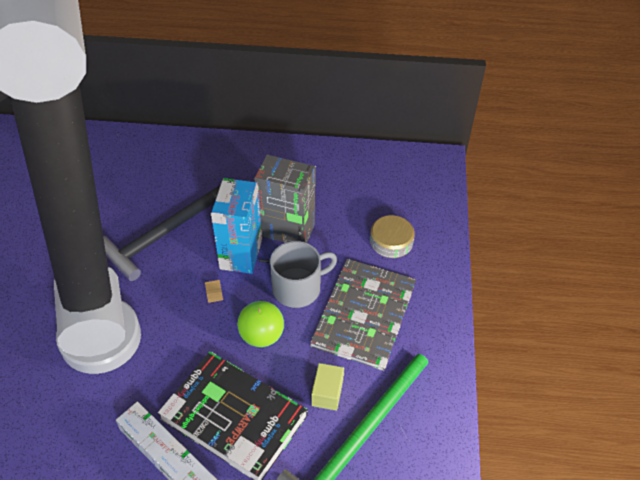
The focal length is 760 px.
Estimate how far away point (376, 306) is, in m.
1.387
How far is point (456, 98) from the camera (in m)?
1.590
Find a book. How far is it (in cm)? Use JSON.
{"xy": [364, 314], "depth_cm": 137.6}
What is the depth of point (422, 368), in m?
1.301
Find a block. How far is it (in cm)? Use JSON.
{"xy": [213, 291], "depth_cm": 138.4}
